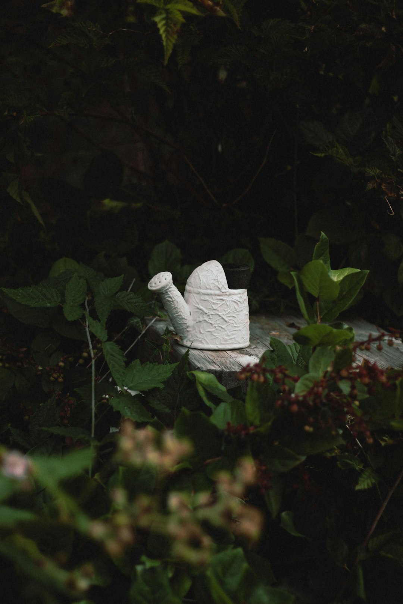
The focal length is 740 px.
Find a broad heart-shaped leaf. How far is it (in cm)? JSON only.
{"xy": [321, 336], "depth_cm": 97.1}
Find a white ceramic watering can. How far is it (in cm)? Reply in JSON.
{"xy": [206, 308], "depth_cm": 120.2}
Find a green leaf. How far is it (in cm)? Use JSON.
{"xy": [61, 465], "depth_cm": 73.1}
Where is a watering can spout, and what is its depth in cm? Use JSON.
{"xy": [172, 302], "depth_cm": 118.8}
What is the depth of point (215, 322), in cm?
120.8
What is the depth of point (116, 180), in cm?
160.3
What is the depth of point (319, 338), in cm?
97.5
